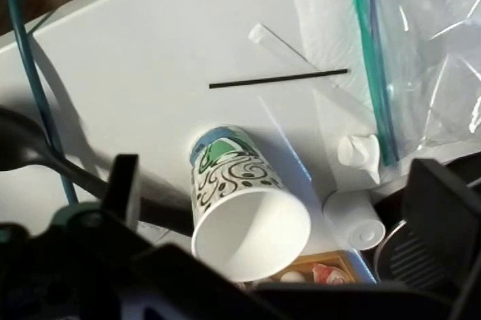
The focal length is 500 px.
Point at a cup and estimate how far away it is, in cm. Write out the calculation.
Position in the image: (251, 218)
Edge pixels: (190, 157), (280, 269)
Apparent size = √((280 - 190)² + (269 - 157)²) = 144 px
Actual size ≈ 11.5 cm
Depth = focal length × actual size / apparent size = 500 × 11.5 / 144 = 39.9 cm
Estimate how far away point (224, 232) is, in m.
0.397
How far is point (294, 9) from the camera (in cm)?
39.6
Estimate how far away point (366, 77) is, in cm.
43.4
